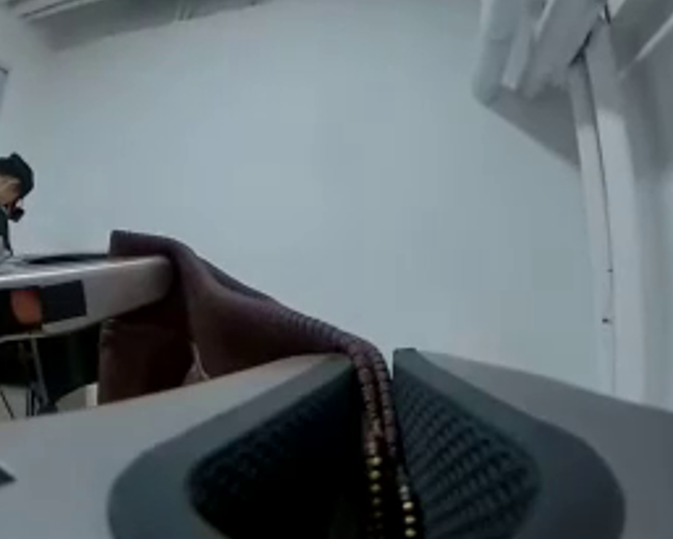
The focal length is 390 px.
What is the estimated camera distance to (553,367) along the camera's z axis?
1.483 metres

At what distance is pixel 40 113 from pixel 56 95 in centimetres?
15.9

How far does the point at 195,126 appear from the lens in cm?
183.7

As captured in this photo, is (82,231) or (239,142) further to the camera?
(82,231)

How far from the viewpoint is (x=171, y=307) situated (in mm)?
234

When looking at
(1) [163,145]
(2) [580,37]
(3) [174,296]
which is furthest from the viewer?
(1) [163,145]

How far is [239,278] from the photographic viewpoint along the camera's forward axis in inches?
69.97

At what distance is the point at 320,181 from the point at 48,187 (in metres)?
1.655

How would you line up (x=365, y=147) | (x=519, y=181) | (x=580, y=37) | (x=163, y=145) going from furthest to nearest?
(x=163, y=145)
(x=365, y=147)
(x=519, y=181)
(x=580, y=37)

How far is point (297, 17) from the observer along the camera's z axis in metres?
1.727

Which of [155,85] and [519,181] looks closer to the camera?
[519,181]

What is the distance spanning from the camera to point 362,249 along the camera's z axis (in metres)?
1.653

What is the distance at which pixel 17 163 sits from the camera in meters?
1.514

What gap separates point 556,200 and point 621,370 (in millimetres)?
742

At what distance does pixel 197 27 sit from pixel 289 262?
1.400 meters

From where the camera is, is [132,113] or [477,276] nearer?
[477,276]

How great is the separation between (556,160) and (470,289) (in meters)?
0.652

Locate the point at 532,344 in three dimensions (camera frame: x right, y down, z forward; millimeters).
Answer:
(763, 322, 1501)

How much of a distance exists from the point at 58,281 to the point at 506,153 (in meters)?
1.648

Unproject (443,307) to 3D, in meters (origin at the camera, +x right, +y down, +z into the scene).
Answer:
(0.423, 0.160, 1.579)

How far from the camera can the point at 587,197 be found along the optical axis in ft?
3.859

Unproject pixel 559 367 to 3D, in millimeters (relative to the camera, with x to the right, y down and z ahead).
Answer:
(864, 425, 1477)

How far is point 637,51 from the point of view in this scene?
0.996 meters
